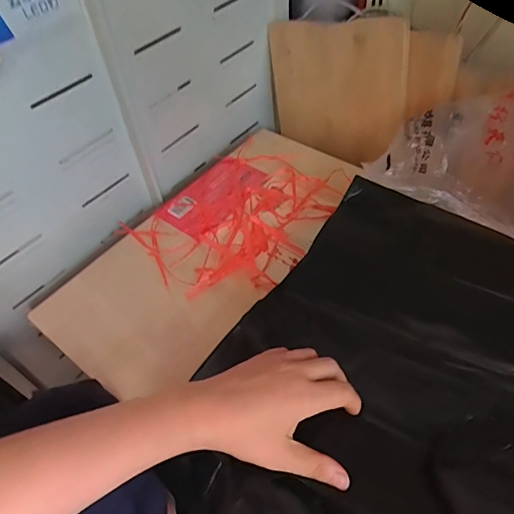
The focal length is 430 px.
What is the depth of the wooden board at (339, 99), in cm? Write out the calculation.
Edges: (357, 19), (357, 165)
Physical size ≈ 25.3 cm
Apparent size = 165 - 19 = 146 px
Depth = focal length × physical size / apparent size = 430 × 25.3 / 146 = 74.5 cm
